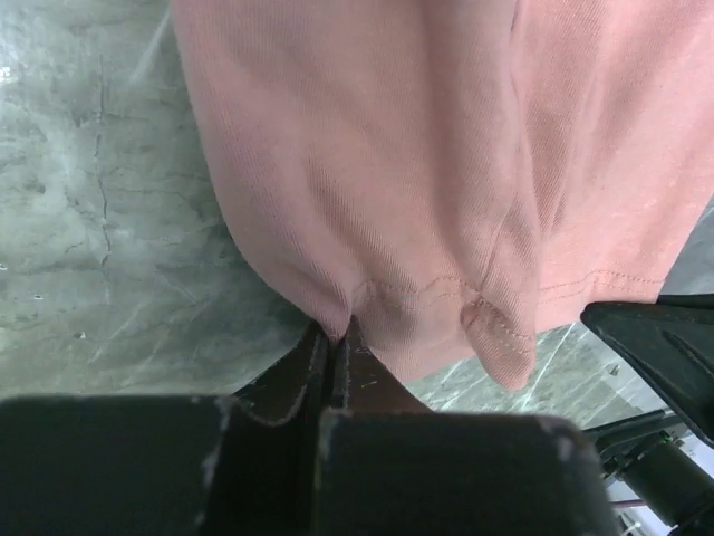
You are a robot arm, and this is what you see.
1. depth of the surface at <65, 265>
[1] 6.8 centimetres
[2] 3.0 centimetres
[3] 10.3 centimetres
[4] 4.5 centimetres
[3]
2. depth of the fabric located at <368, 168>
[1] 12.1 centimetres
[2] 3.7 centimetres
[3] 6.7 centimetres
[1]
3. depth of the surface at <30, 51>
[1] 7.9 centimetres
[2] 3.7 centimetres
[1]
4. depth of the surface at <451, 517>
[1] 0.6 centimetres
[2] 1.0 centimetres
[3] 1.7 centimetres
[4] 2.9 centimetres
[4]
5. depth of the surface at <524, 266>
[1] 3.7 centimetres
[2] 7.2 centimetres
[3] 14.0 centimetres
[3]
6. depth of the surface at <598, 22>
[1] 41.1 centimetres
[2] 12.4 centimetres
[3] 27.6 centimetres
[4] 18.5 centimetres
[2]
